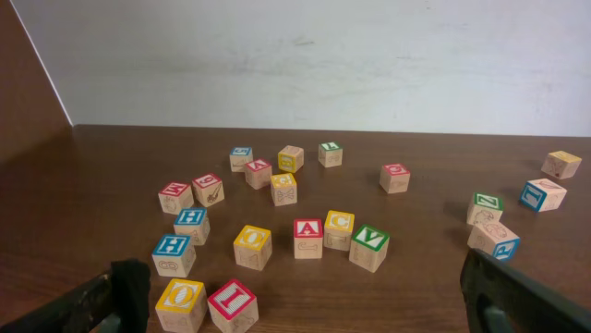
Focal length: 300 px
The distance separating the yellow corner block at (179, 296) from the fingertips is 197 millimeters.
Compared with the jaws, the cube at (542, 193) is off to the right.
Moving straight along its axis, the tool tip reaches the level of the cube at (542, 193) after 254 millimeters.
